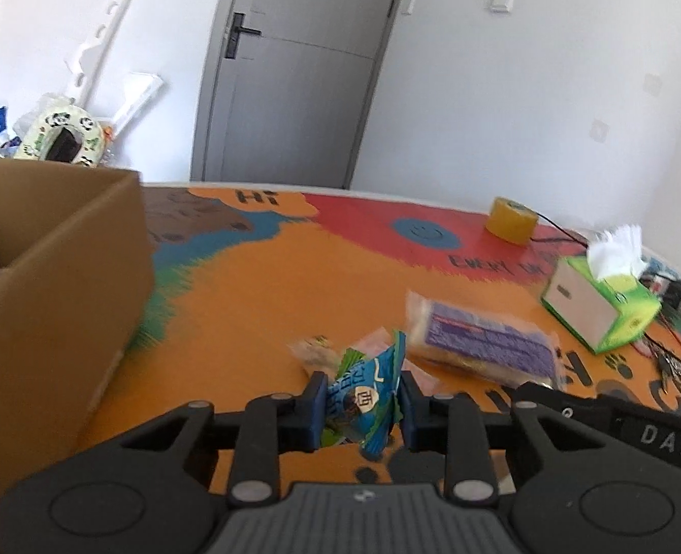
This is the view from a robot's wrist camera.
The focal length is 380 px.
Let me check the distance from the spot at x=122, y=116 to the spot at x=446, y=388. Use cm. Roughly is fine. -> Just about 173cm.
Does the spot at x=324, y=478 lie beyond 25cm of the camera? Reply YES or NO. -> NO
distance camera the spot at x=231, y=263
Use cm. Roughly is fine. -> Roughly 32cm from the viewpoint.
